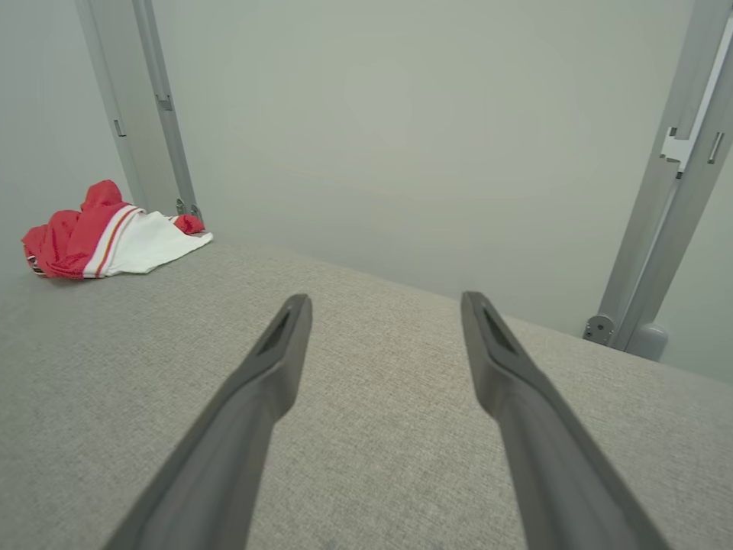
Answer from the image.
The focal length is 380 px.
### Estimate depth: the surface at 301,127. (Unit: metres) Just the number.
0.717

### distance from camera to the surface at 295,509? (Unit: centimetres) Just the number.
18.0

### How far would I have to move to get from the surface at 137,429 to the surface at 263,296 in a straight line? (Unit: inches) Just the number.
6.1

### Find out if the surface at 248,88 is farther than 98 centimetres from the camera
no

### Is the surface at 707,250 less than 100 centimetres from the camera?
yes

